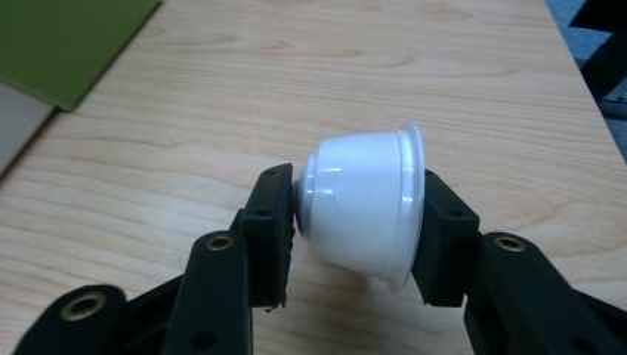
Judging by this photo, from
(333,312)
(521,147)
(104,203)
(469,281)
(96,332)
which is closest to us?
(96,332)

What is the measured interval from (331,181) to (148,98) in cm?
14.5

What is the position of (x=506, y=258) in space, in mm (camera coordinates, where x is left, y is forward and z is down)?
(-39, 64, 16)

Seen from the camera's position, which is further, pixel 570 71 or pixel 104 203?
pixel 570 71

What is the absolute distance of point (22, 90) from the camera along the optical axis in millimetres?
146

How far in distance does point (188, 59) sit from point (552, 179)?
0.700 feet

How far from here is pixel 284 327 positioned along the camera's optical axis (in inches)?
4.56

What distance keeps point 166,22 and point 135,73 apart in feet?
0.182

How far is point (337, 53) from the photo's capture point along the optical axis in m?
0.207

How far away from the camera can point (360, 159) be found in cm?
8.4

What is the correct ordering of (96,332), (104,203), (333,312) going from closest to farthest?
(96,332) → (333,312) → (104,203)

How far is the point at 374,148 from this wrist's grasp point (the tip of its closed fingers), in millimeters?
31

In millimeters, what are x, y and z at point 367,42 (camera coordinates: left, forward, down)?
(-37, 216, -91)

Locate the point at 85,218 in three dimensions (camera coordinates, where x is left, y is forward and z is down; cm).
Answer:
(9.8, 13.8, 1.8)

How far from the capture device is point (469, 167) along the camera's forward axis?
159 mm

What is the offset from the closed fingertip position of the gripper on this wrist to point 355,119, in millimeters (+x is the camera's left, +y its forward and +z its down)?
(-14, 63, -38)

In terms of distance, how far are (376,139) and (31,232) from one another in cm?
14.6

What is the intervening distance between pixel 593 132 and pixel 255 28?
0.214 meters

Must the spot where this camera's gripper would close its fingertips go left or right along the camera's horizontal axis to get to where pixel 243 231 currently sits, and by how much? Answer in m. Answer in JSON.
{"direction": "left", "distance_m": 0.025}

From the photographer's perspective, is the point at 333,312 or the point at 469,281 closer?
the point at 469,281

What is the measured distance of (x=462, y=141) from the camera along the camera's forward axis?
169 millimetres

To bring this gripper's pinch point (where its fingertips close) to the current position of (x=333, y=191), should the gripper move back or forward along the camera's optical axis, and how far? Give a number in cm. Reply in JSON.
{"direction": "back", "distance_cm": 3.1}

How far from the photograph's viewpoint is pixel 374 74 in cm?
19.7

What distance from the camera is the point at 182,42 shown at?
21.0 cm

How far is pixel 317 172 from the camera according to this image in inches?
3.31

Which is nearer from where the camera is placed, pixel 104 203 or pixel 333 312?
pixel 333 312

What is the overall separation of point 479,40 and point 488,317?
0.214 meters
